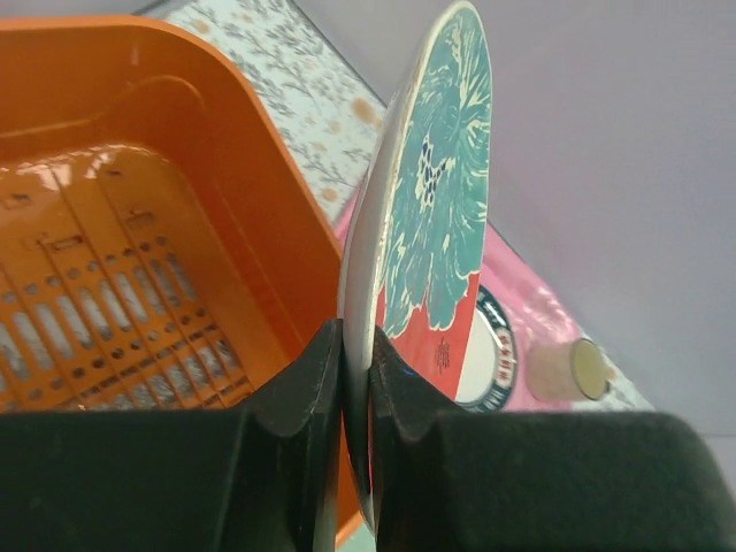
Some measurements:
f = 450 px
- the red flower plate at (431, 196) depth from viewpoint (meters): 0.22
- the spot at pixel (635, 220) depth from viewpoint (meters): 0.65
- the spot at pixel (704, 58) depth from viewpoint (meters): 0.48
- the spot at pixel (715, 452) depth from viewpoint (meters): 0.86
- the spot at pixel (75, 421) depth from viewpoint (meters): 0.03
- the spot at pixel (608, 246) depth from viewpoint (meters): 0.70
